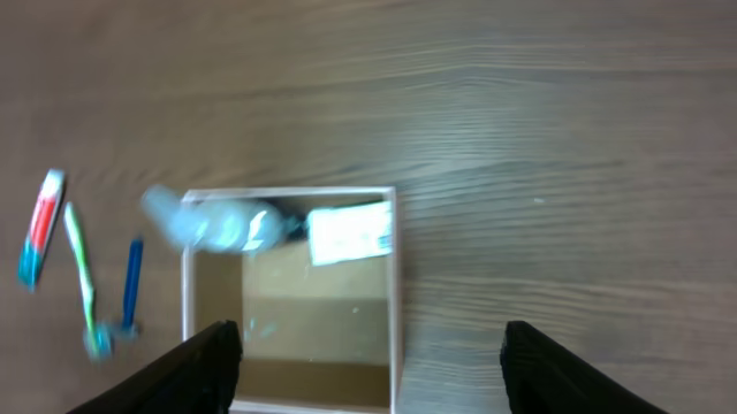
Operator: How far forward of the tool tip is the container at (316, 314), along the tool axis, in centimetres? Format: JSON
Robot: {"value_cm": 25.3}
Operator: Sideways distance, fingertips to the bottle at (219, 225), in centimetres? Format: JSON Use signs: + is right.
Robot: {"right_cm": -11.4}
Operator: What is the forward (approach-axis) distance from the jaw tips to the bottle at (219, 225), in centimetres? Format: JSON
Robot: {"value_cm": 18.3}
Operator: From the wrist camera, does the container at (316, 314) show up left or right of the gripper? Format: JSON
Robot: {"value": "left"}
